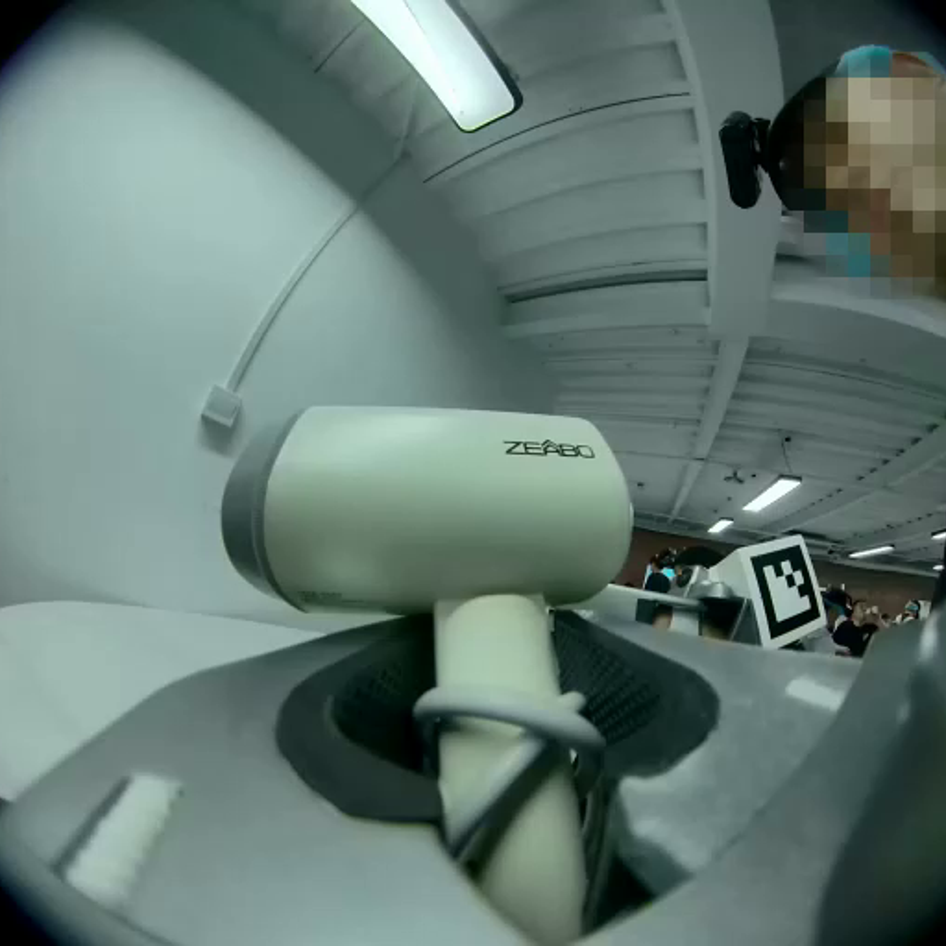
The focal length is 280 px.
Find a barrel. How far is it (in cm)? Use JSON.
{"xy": [436, 510], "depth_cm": 8.5}
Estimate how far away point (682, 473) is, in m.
2.862
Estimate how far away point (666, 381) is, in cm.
173.5
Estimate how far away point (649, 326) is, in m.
1.161
